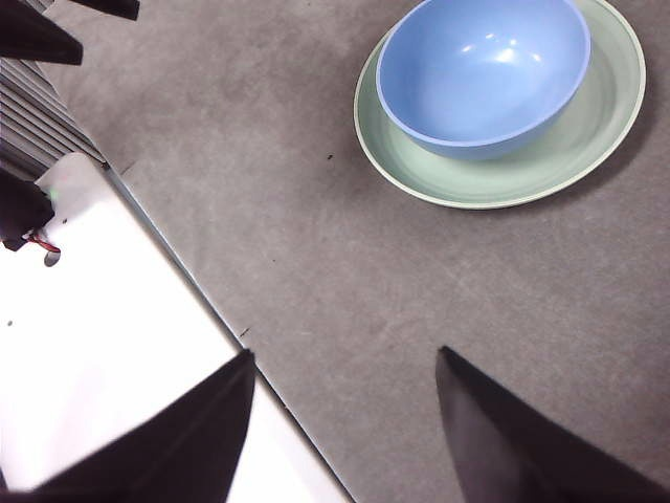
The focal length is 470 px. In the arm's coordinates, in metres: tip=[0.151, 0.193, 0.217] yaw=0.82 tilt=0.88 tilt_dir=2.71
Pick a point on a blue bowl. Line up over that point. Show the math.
Blue bowl: at (477, 75)
Going straight down, the gripper lands at: (454, 431)
Gap right in the picture ~ 0.045 m
Gap up in the picture ~ 0.252 m
Picture right, in the arm's axes = (cos(yaw), sin(yaw)) = (cos(0.82), sin(0.82)) = (0.682, 0.731)
Picture up, in the arm's axes = (-sin(yaw), cos(yaw)) = (-0.731, 0.682)
Move = gap right * picture right + gap up * picture up = 0.045 * (0.682, 0.731) + 0.252 * (-0.731, 0.682) = (-0.154, 0.205) m
New position = tip + move = (0.151, 0.193) + (-0.154, 0.205) = (-0.003, 0.398) m
Length of the move = sqrt((-0.154)**2 + 0.205**2) = 0.256 m
Lined up before moving (within 0.02 m)? 0.256 >= 0.02, so no
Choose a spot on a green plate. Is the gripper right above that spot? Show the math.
Green plate: at (601, 114)
Going straight down, the gripper lands at: (454, 431)
Gap right in the picture ~ 0.121 m
Gap up in the picture ~ 0.200 m
Picture right, in the arm's axes = (cos(yaw), sin(yaw)) = (cos(0.82), sin(0.82)) = (0.682, 0.731)
Picture up, in the arm's axes = (-sin(yaw), cos(yaw)) = (-0.731, 0.682)
Move = gap right * picture right + gap up * picture up = 0.121 * (0.682, 0.731) + 0.200 * (-0.731, 0.682) = (-0.064, 0.225) m
New position = tip + move = (0.151, 0.193) + (-0.064, 0.225) = (0.087, 0.418) m
Length of the move = sqrt((-0.064)**2 + 0.225**2) = 0.234 m
Lined up (within 0.02 m)? 0.234 >= 0.02, so no
